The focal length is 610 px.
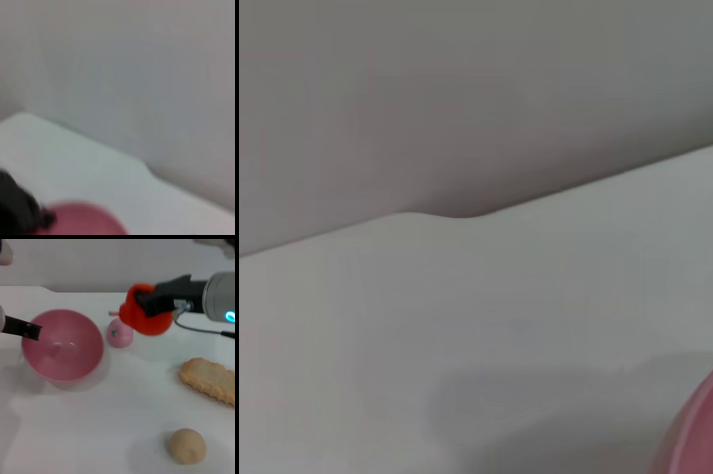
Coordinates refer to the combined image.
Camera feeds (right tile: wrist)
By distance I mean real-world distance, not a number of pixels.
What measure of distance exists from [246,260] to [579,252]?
0.205 meters

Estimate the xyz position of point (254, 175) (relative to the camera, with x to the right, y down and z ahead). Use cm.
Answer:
(-11.8, -3.3, 33.2)

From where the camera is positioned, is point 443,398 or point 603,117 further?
point 603,117

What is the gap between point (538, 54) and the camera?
332 millimetres

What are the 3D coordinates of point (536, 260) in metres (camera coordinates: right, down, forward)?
(0.037, 0.014, 0.367)

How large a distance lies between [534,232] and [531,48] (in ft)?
0.367

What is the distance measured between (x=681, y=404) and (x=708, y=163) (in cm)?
17.5

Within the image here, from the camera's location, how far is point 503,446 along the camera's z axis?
30.0cm

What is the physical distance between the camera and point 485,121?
1.176 ft

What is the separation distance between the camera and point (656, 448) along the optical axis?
29.3 cm

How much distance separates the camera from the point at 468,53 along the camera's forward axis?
31.6 centimetres

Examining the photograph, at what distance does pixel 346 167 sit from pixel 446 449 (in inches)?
6.44

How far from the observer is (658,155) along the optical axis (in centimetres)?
44.5

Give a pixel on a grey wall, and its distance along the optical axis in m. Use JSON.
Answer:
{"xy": [476, 89], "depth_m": 0.336}

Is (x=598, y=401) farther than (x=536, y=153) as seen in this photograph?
No

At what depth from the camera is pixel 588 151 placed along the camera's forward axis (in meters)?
0.414

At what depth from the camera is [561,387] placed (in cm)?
31.6
